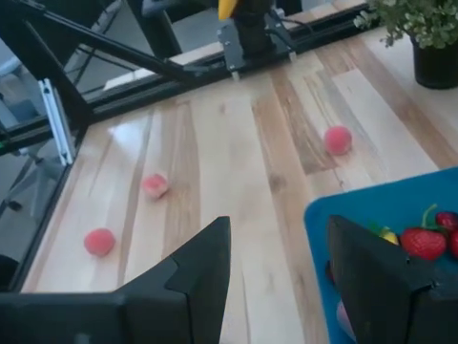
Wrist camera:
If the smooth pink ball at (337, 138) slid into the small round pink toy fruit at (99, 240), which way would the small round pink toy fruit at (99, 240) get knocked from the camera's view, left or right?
left
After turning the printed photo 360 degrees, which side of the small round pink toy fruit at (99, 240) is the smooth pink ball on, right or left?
right
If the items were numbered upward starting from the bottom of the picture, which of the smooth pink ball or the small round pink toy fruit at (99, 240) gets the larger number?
the smooth pink ball
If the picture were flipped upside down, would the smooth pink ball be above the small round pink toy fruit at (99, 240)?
no
